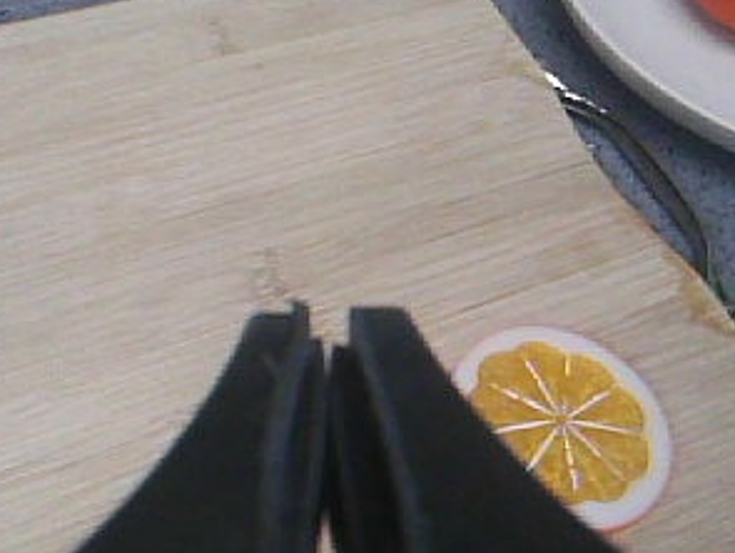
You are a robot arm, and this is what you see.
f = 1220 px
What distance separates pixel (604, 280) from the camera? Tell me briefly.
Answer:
The camera sees pixel (604, 280) at a depth of 35.9 cm.
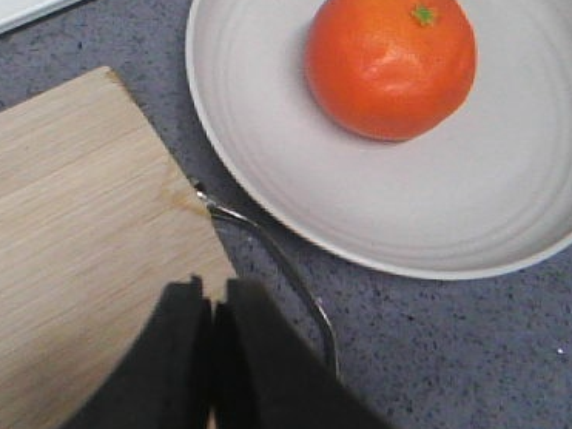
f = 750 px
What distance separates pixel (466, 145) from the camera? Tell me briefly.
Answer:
The camera sees pixel (466, 145) at a depth of 35.7 cm.
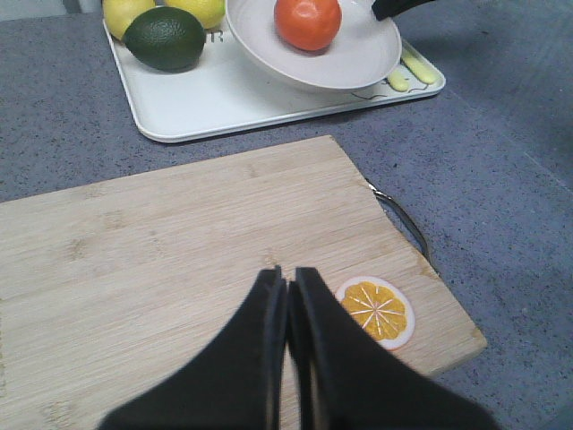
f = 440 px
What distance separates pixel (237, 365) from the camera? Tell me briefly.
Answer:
The camera sees pixel (237, 365) at a depth of 7.3 cm.
